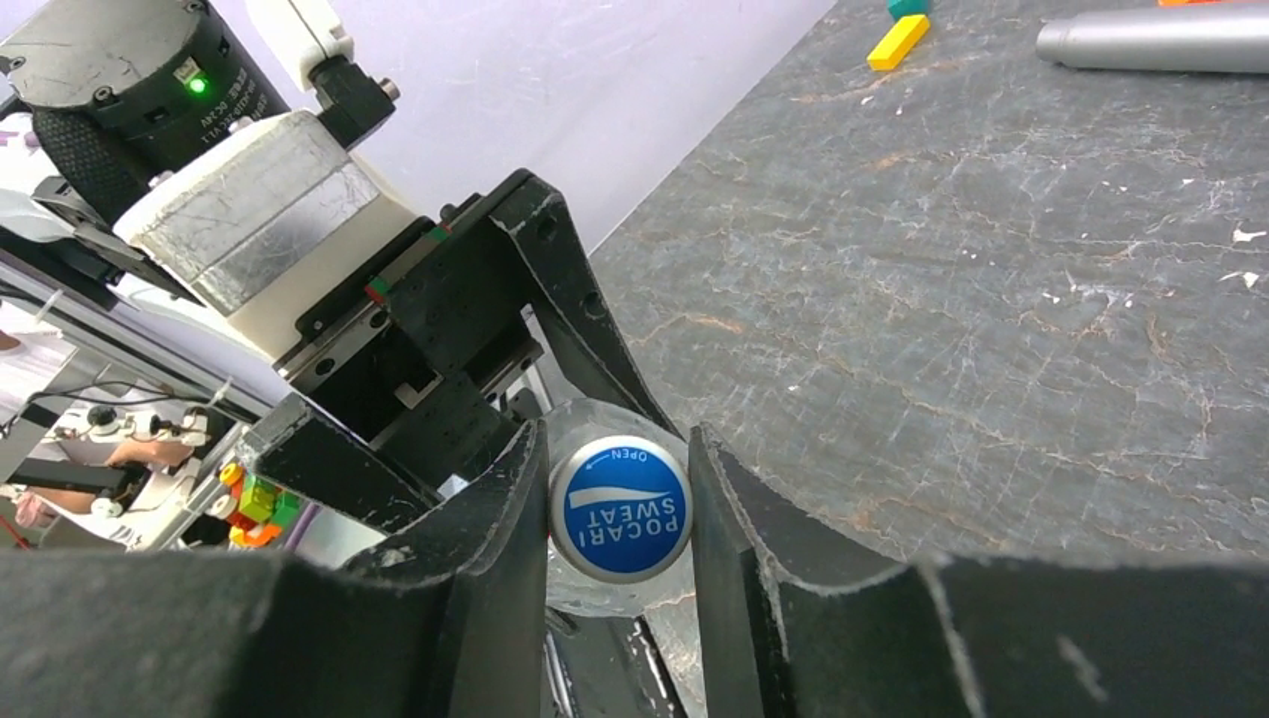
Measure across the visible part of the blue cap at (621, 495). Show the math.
Physical size ≈ 2.8 cm
Edge pixels: (621, 436), (621, 582)
Size in pixels = 582 - 436 = 146 px
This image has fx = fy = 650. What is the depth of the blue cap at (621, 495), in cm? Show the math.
Depth = focal length · physical size / size in pixels = 650 · 2.8 / 146 = 12.5 cm
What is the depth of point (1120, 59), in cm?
37.5
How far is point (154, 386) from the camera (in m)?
0.707
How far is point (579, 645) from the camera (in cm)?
40.8
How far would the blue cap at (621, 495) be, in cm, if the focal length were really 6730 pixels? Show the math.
Depth = focal length · physical size / size in pixels = 6730 · 2.8 / 146 = 129.1 cm
